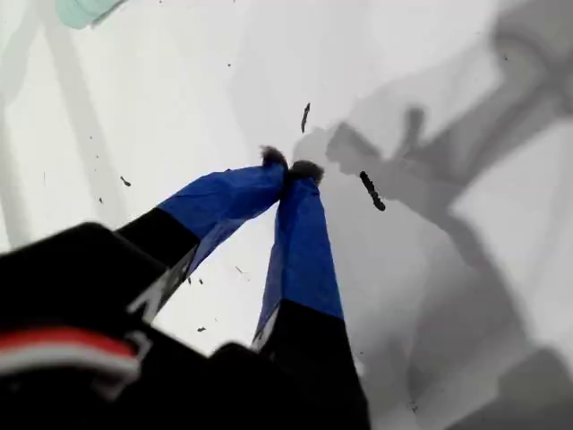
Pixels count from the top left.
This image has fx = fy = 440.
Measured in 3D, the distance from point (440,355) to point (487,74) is 9.8 centimetres.
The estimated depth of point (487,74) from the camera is 13.2 centimetres.
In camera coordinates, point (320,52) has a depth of 16.2 centimetres.
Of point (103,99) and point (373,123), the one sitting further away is point (103,99).
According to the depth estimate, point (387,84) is 15.0 centimetres from the camera.
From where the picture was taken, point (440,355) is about 16.2 centimetres away.
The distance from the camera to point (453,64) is 13.7 centimetres.
